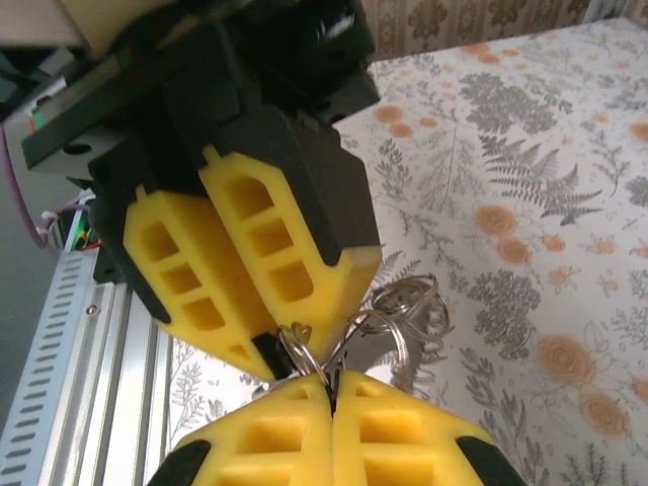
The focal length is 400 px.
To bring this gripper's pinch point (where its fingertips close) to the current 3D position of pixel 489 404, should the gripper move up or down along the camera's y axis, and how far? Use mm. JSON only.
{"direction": "down", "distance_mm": 82}

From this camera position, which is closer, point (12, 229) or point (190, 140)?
point (190, 140)

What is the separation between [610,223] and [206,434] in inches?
16.97

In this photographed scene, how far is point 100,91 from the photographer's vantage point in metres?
0.096

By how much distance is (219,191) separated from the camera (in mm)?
93

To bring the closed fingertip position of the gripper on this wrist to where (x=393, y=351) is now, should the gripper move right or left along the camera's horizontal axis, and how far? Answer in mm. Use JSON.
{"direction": "right", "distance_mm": 52}

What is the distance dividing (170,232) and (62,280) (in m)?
0.379

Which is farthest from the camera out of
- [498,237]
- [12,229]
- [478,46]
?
[478,46]

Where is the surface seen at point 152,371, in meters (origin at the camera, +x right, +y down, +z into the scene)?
(-0.147, 0.108, 0.330)

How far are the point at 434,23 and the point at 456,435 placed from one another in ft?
2.449

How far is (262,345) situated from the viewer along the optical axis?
111 millimetres

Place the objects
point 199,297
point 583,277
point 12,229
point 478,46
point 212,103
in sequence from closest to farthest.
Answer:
point 212,103 < point 199,297 < point 583,277 < point 12,229 < point 478,46

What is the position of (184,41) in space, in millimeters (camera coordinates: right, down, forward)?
(-32, -45, 87)

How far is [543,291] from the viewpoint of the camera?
1.113 feet

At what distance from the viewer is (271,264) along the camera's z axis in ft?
0.318

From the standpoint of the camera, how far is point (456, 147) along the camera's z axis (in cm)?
47.1

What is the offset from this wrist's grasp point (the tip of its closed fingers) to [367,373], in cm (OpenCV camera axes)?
(3.0, 6.7, 21.7)

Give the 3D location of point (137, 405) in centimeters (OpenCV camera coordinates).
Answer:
(-15.1, 13.0, 31.2)

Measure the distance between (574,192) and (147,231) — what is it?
1.415 feet

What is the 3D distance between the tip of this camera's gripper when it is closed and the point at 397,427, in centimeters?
2.5

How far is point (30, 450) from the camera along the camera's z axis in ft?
0.978

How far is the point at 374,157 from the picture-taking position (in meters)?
0.474

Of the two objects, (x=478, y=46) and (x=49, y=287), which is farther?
(x=478, y=46)

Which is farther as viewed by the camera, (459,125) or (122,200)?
(459,125)

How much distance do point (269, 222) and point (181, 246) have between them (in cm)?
2.7

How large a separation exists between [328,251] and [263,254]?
0.017m

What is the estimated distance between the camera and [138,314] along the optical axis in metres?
0.366
